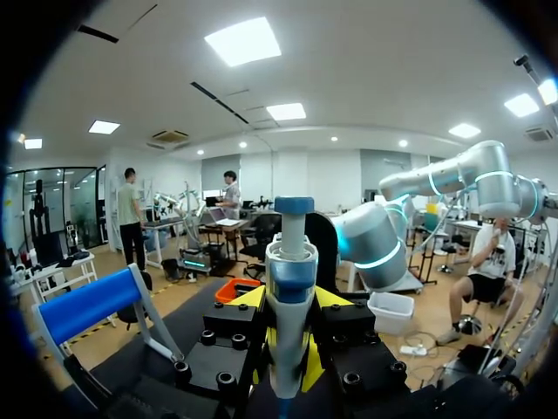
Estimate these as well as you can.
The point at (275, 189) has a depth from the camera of 5.36m.
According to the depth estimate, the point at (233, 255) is 3.35m from the camera.
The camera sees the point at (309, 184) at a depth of 5.27m.
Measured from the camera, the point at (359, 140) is 4.12m away.
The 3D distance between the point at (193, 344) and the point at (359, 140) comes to 4.86m.
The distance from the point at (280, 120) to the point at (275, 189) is 2.38m.
